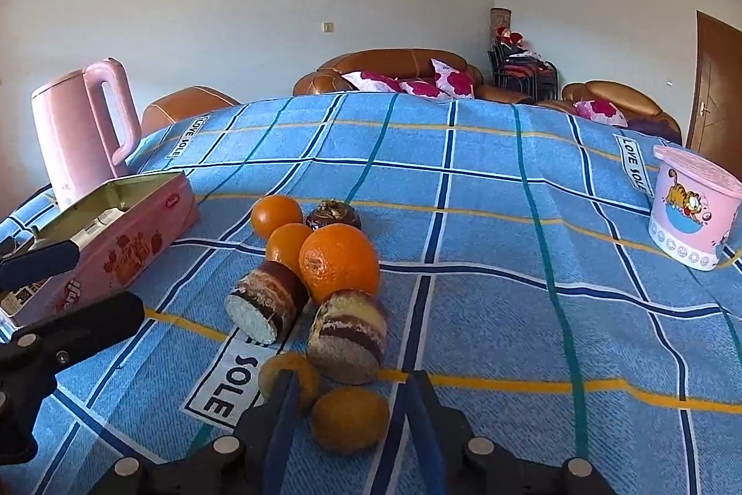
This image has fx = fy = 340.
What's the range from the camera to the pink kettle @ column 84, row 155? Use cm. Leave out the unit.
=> 36.2
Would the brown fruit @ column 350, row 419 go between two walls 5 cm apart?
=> yes
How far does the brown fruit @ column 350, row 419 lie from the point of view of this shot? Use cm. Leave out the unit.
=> 11.5
